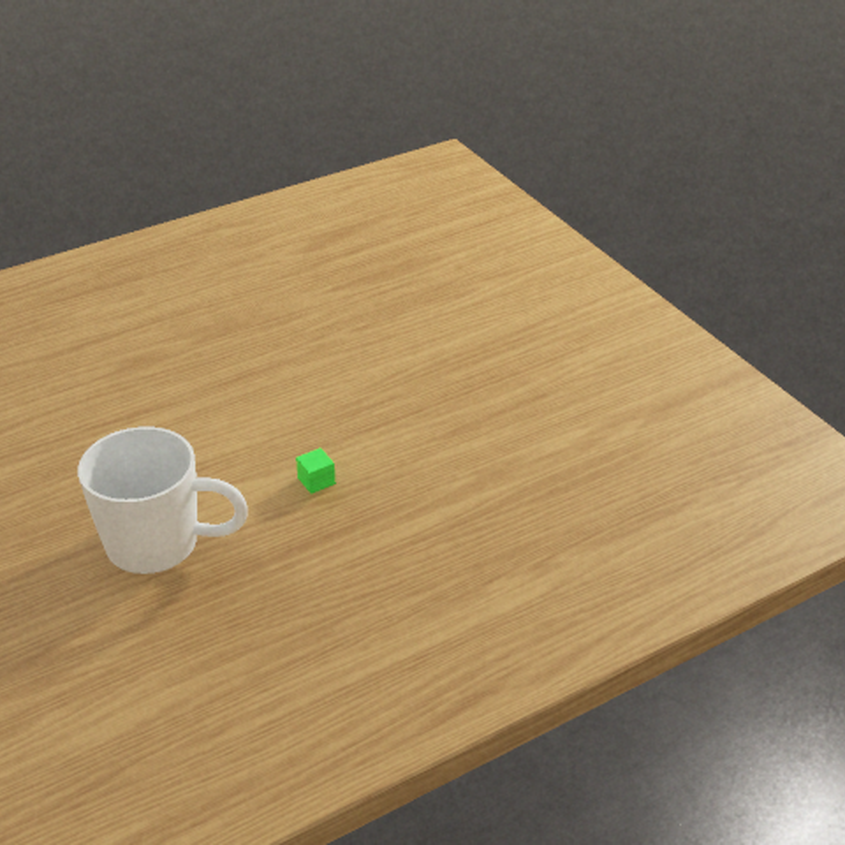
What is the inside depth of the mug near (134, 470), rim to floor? ~8.2 cm
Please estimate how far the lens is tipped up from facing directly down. ~51 degrees
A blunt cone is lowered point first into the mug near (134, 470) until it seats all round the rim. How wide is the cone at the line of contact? ~8.3 cm
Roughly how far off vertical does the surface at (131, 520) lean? ~4 degrees
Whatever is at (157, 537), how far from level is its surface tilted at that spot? ~84 degrees
